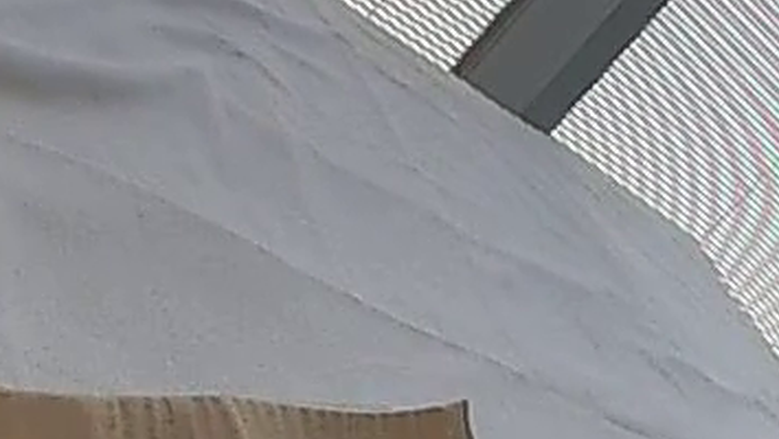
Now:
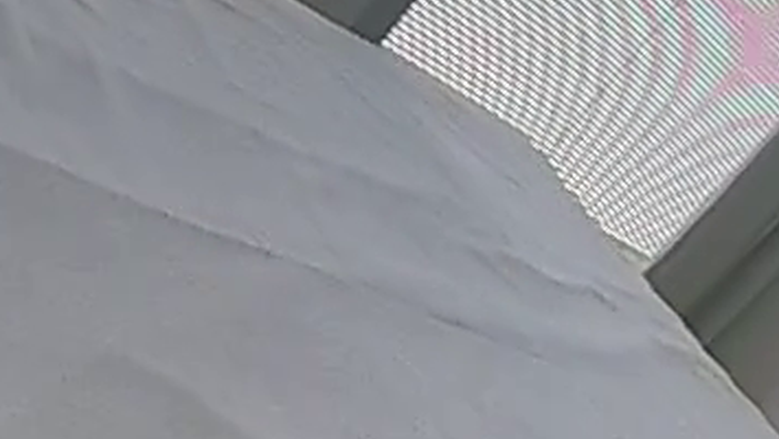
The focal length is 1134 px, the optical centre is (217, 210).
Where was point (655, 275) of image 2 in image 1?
out of view
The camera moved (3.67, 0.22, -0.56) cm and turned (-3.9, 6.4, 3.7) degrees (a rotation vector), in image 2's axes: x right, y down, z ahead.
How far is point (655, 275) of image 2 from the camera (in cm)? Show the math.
Same point in image 1: out of view, so can't triangulate
Depth ≈ 205.3 cm
